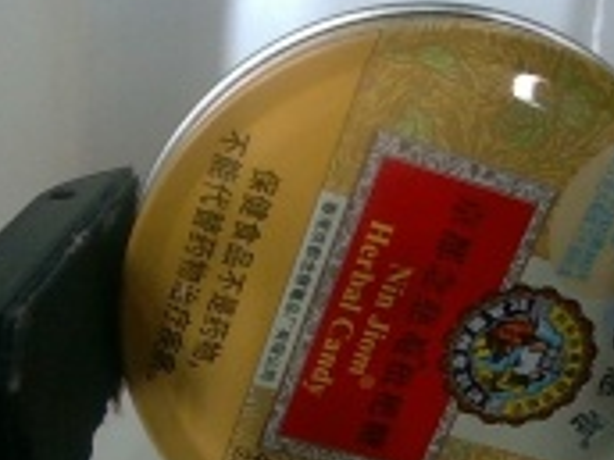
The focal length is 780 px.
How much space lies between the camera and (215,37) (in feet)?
0.584

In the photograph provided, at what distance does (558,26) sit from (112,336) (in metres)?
0.132

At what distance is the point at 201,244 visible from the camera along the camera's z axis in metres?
0.084

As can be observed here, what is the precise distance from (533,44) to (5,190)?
0.151m

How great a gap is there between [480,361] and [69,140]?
0.131m

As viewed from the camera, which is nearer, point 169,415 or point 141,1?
point 169,415

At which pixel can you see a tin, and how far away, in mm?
[423,294], 84 mm

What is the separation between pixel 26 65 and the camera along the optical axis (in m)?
0.181

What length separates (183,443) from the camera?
0.092m

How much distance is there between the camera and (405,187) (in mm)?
80

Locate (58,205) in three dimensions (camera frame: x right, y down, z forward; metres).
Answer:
(-0.028, -0.003, 0.090)

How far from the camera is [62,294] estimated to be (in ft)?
0.250

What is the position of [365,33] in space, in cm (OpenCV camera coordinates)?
(0.6, -2.0, 7.6)

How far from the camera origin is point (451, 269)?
0.083 m

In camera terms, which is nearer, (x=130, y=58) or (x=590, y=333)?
(x=590, y=333)

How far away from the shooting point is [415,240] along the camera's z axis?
0.082 meters

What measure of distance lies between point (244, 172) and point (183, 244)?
11 mm
